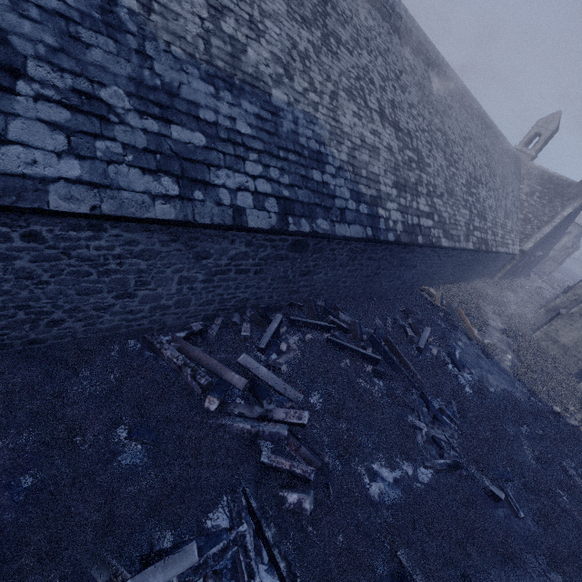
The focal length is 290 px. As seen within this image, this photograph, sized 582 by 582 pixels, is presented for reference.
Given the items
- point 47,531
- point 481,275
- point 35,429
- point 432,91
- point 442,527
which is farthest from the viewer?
point 481,275

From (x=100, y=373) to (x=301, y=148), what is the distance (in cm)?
569

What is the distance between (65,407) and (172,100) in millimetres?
4696

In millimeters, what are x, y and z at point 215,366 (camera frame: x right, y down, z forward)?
(-1390, 1407, 5391)

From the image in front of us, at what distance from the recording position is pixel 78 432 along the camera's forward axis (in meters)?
4.01

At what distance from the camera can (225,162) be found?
486 cm

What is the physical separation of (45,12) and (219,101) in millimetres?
2227

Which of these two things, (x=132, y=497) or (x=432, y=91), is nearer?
(x=132, y=497)

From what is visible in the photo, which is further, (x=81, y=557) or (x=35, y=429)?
(x=35, y=429)

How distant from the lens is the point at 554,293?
31.9 meters

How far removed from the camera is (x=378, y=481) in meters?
5.53

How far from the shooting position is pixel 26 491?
11.4 feet

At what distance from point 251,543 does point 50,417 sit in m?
3.19

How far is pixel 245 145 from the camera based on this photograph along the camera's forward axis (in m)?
5.16

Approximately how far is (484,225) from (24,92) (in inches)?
728

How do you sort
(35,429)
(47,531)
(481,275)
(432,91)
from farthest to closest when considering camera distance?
(481,275)
(432,91)
(35,429)
(47,531)

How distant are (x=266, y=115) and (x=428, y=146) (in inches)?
346

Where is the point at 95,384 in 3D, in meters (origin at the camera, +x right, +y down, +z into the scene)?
(-3.10, 1.47, 4.60)

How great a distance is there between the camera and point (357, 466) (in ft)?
17.6

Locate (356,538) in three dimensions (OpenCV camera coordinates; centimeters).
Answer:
(96, 366, 430)

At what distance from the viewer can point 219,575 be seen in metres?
3.53

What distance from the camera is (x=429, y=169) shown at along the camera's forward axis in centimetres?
1129

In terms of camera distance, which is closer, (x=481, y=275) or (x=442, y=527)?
(x=442, y=527)
